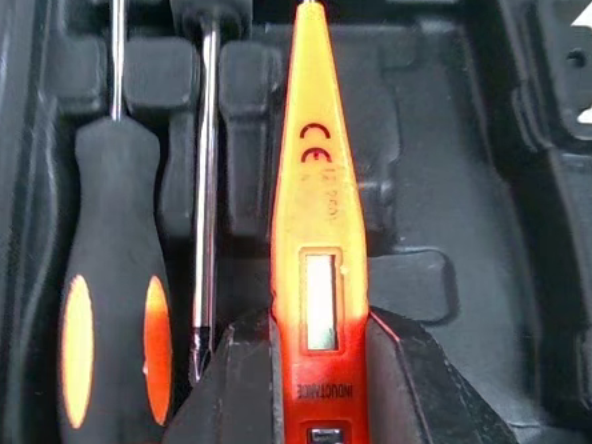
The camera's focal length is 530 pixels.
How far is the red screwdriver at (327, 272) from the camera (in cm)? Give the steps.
Physical size: about 1.6 cm
Endpoints: (272, 274), (367, 271)
Size in the image = sqrt((367 - 272)^2 + (274 - 271)^2) = 95 px
Distance = focal length * physical size / size in the image = 530 * 1.6 / 95 = 8.9 cm
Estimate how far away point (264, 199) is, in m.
0.119
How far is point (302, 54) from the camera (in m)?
0.101
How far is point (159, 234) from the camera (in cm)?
11.8
